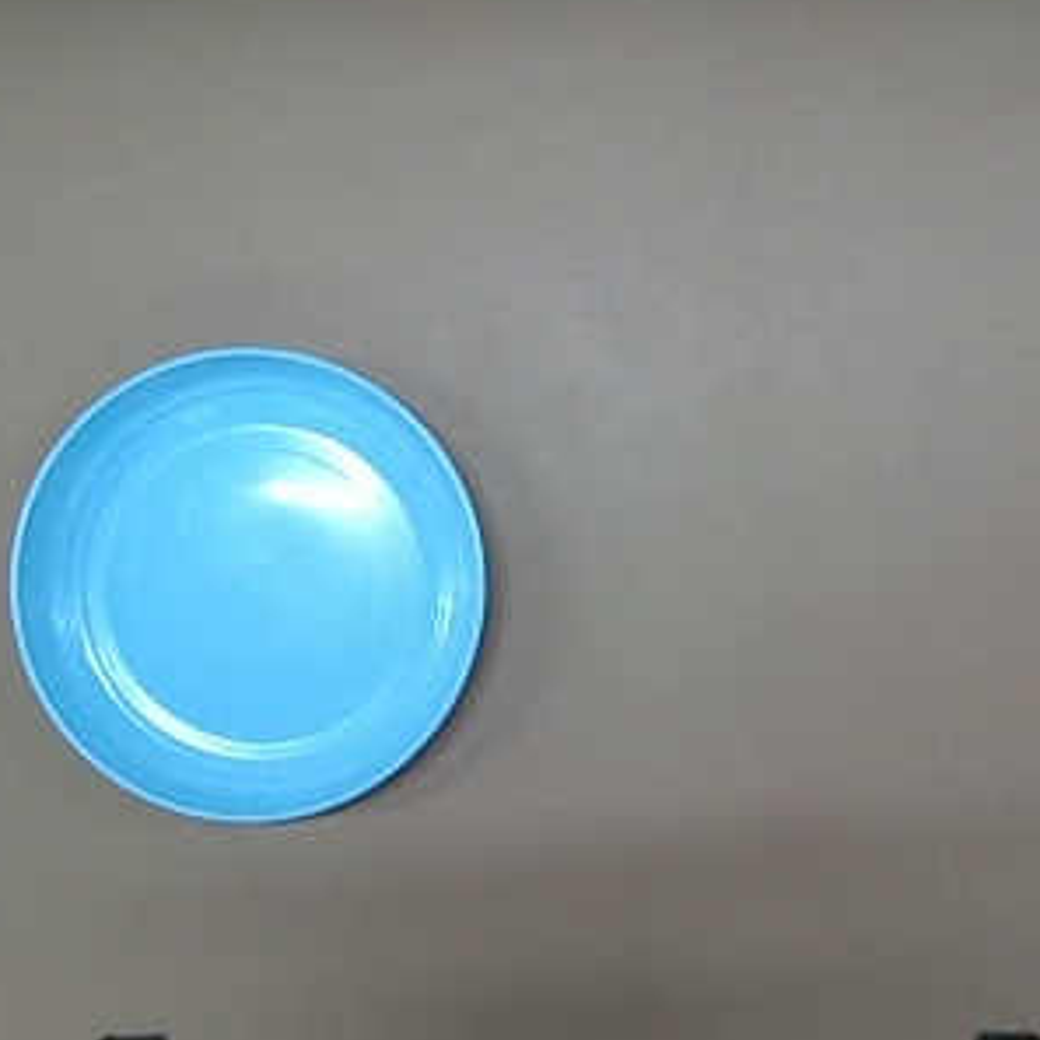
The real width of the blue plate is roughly 19.8 cm.
